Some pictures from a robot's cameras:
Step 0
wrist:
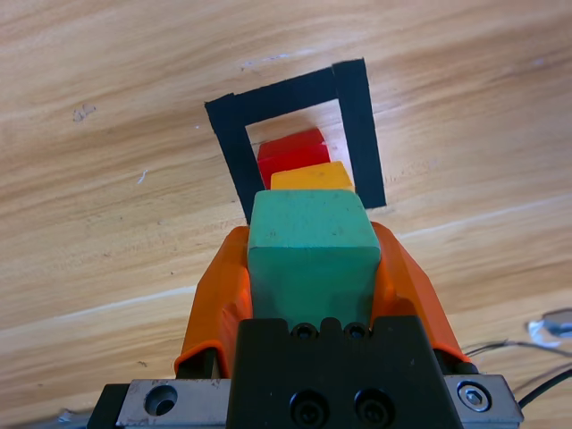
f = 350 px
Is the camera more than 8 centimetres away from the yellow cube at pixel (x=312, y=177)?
Yep
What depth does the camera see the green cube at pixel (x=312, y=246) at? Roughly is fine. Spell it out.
Ten centimetres
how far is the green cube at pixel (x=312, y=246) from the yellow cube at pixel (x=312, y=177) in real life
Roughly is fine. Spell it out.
Eight centimetres
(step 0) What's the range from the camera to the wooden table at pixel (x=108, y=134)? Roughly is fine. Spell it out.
Twenty-three centimetres
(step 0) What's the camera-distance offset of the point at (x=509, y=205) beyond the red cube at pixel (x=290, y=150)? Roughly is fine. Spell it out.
Six centimetres
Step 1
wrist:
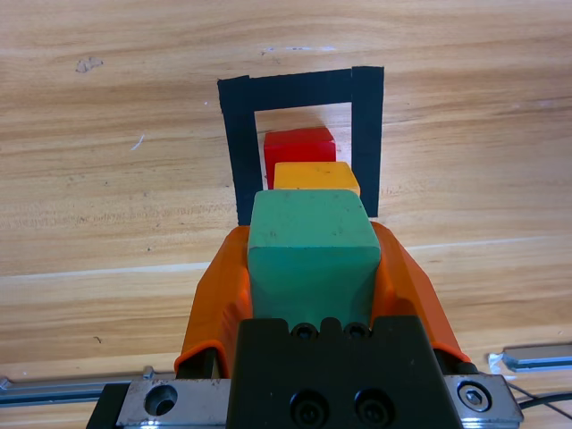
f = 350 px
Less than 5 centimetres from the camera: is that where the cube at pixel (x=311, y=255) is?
Nope
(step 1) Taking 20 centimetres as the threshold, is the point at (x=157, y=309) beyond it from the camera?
Yep
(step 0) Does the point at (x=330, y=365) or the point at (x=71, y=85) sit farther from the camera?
The point at (x=71, y=85)
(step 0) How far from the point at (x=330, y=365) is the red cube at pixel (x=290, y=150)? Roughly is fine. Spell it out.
Fifteen centimetres
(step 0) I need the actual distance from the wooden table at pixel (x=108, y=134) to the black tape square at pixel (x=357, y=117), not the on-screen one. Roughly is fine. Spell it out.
Sixteen centimetres
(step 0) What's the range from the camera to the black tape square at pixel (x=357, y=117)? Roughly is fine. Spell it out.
Twenty-three centimetres
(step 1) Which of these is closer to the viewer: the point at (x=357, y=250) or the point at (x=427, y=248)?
The point at (x=357, y=250)
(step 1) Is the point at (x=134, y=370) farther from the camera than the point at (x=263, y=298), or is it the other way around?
The point at (x=134, y=370)
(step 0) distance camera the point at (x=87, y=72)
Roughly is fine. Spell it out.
Twenty-one centimetres
